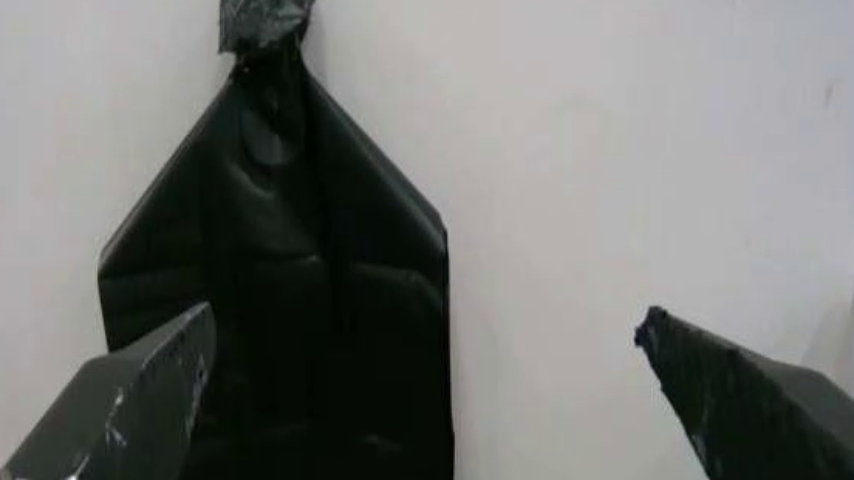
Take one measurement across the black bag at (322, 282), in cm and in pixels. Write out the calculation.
Physical size ~ 28.6 cm
Edges: (99, 288), (447, 279)
Size in pixels = sqrt((447 - 99)**2 + (288 - 279)**2) = 348 px
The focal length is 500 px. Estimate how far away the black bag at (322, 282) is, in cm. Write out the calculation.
Distance = focal length * physical size / size in pixels = 500 * 28.6 / 348 = 41.1 cm
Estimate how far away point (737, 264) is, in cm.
42.0
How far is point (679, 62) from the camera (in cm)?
39.5
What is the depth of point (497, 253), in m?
0.435
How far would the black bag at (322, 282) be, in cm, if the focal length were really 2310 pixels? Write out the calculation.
Distance = focal length * physical size / size in pixels = 2310 * 28.6 / 348 = 189.8 cm
